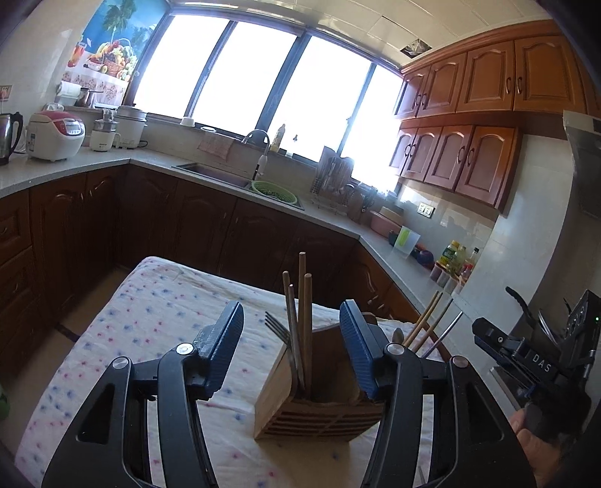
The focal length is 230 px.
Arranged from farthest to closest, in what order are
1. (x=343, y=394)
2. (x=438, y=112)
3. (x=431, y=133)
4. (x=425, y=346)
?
1. (x=431, y=133)
2. (x=438, y=112)
3. (x=425, y=346)
4. (x=343, y=394)

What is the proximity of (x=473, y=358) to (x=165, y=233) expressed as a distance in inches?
60.56

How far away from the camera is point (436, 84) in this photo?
1020mm

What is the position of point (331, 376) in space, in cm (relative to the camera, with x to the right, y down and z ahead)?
(5.0, 15.1, 23.6)

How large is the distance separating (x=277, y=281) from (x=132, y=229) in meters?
0.979

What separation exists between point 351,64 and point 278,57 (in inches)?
25.27

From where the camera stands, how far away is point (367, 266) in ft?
3.707

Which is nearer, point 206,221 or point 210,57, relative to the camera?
point 206,221

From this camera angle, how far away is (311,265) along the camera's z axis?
137.3cm

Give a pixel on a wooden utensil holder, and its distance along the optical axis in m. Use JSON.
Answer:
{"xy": [315, 405], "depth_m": 0.179}

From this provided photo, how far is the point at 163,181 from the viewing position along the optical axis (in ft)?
3.669

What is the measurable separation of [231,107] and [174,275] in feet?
5.696

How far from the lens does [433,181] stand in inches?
44.95

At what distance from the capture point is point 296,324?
16.8cm

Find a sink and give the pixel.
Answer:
(225,176)

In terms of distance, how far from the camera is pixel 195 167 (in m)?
1.439

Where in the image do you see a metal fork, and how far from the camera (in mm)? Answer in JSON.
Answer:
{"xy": [279, 330], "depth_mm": 202}

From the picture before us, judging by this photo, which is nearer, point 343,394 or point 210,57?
point 343,394

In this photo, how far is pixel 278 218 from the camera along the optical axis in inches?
49.40

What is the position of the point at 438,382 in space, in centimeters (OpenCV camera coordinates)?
(5.5, 4.9, 6.0)

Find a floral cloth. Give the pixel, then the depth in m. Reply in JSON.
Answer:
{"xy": [150, 319], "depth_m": 0.318}
